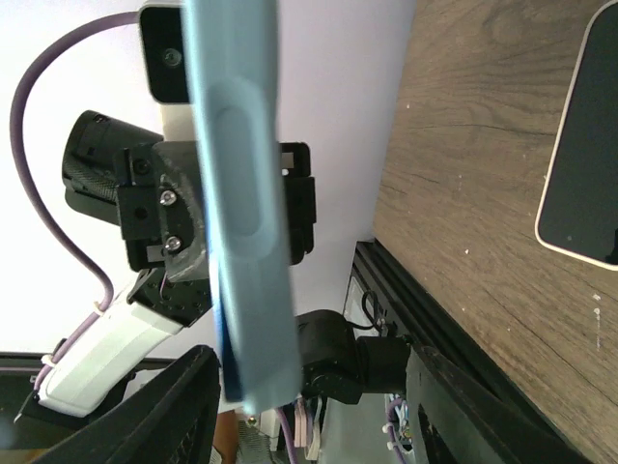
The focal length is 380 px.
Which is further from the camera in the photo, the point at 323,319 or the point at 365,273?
the point at 365,273

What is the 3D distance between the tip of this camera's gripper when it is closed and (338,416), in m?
0.71

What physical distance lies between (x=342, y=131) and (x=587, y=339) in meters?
0.50

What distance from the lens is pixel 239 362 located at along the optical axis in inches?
2.66

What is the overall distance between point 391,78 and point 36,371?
0.83 m

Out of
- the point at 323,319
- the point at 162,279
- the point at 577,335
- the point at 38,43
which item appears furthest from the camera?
the point at 38,43

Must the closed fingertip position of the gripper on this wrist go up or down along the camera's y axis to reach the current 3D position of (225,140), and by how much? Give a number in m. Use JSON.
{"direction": "up", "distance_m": 0.049}

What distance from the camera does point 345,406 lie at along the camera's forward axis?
68.7cm

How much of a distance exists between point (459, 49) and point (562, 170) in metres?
0.23

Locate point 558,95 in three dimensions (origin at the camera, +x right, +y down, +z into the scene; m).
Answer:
(0.181, -0.098, 0.268)

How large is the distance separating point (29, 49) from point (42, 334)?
0.48 meters

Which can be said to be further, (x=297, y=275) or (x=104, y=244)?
(x=297, y=275)

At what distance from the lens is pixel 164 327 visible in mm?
326

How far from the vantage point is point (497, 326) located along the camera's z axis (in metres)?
0.31

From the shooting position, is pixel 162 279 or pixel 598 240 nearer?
pixel 598 240

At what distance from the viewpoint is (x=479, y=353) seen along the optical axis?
1.088ft

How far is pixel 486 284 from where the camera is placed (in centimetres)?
32.9

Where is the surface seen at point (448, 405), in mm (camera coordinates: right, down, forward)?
(27, 34, 73)

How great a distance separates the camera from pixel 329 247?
2.362 ft

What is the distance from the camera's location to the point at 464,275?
14.20 inches

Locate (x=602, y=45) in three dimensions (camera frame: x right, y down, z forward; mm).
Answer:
(177, -111, 224)

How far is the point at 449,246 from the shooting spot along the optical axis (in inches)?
15.46

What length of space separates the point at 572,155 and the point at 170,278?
0.25 m

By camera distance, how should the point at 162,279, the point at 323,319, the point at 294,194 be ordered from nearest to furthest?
1. the point at 294,194
2. the point at 162,279
3. the point at 323,319

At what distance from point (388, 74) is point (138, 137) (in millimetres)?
495

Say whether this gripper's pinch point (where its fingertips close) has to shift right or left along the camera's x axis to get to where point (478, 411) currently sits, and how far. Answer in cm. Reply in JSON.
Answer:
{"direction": "right", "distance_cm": 2.7}

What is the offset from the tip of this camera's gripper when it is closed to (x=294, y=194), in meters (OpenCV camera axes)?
(-0.008, -0.055, 0.116)
